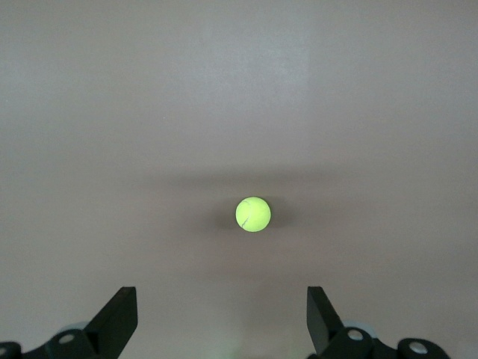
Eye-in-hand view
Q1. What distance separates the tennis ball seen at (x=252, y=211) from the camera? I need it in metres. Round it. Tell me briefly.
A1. The tennis ball seen at (x=252, y=211) appears at a camera distance of 0.51 m.

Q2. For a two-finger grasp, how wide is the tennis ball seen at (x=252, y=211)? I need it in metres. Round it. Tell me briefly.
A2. For the tennis ball seen at (x=252, y=211), the width is 0.06 m.

